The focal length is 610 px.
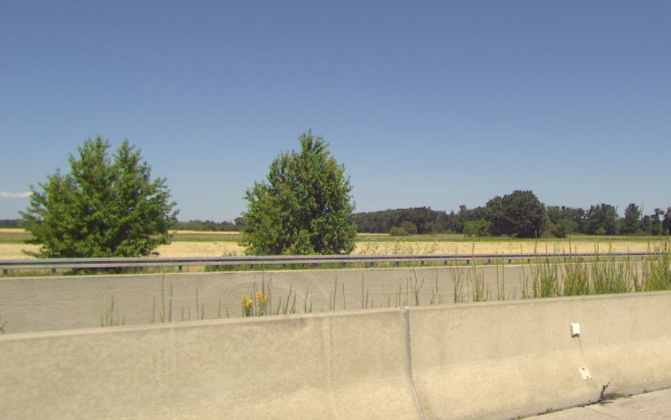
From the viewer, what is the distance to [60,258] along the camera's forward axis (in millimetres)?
20936

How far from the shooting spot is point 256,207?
2860 cm

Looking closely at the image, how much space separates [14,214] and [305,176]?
38.8 feet

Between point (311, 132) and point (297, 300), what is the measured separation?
78.8 feet

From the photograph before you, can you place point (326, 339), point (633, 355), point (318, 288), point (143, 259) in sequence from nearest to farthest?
point (326, 339)
point (633, 355)
point (318, 288)
point (143, 259)

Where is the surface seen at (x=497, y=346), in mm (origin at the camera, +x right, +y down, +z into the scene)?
(1296, 1047, 4737)

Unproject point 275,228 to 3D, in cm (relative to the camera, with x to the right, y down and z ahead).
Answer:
(-271, 81, 2858)

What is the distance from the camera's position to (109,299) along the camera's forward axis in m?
5.59

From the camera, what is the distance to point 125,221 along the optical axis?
25.7m

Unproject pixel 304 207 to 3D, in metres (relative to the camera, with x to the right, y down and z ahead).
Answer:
(-1.38, -0.13, 28.78)

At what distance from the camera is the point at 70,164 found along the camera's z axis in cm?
2511

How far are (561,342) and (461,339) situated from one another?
110cm

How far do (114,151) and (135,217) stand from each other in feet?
9.21

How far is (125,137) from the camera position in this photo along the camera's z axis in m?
26.3

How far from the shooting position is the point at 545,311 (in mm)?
5019

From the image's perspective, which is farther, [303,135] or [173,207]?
[303,135]

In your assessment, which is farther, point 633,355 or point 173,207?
point 173,207

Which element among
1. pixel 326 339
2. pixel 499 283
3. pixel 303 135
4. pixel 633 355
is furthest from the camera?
pixel 303 135

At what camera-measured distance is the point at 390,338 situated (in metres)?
4.32

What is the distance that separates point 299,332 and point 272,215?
82.1 feet

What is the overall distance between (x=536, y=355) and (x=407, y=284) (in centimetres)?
228

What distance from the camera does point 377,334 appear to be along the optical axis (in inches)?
168

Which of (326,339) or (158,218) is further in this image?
(158,218)
